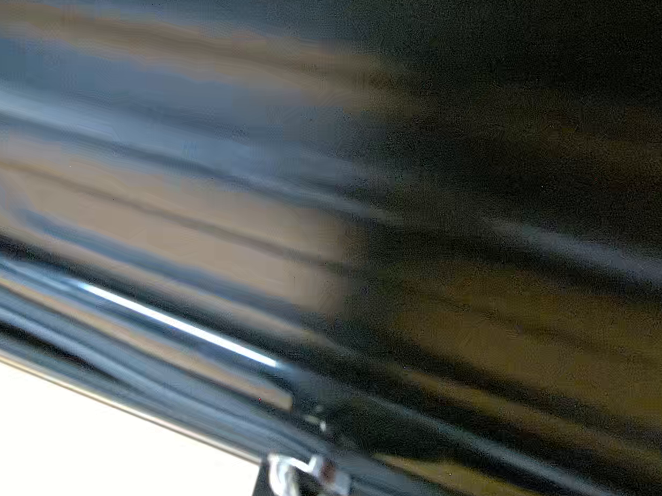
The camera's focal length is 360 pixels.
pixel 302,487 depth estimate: 8.0 centimeters
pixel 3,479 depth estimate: 13.2 centimeters
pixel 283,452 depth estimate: 9.0 centimeters
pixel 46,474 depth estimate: 13.7 centimeters
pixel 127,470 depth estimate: 14.5 centimeters
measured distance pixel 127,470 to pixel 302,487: 11.6 centimeters
